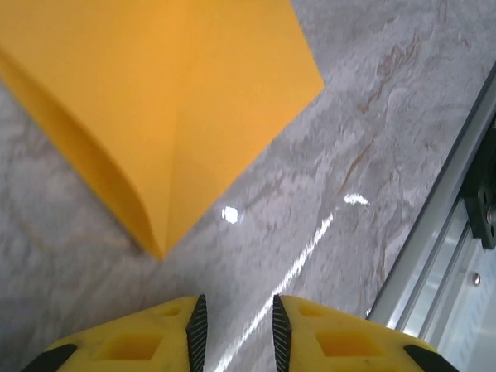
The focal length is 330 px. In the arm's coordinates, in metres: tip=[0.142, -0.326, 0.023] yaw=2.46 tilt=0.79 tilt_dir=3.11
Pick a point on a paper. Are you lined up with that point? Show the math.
Paper: at (160, 90)
Where the gripper would land, going straight down: (216, 302)
Offset right in the image ≈ -0.021 m
Offset up in the image ≈ 0.061 m
Image right, in the arm's axes = (cos(yaw), sin(yaw)) = (cos(2.46), sin(2.46)) = (-0.777, 0.630)
Image up, in the arm's axes = (-sin(yaw), cos(yaw)) = (-0.630, -0.777)
Move = offset right · image right + offset up · image up = -0.021 · (-0.777, 0.630) + 0.061 · (-0.630, -0.777) = (-0.022, -0.061) m
New position = tip + move = (0.142, -0.326) + (-0.022, -0.061) = (0.120, -0.387) m
Distance to move = √((-0.022)² + (-0.061)²) = 0.065 m
Lined up (within 0.02 m)? 0.065 ≥ 0.02, so no
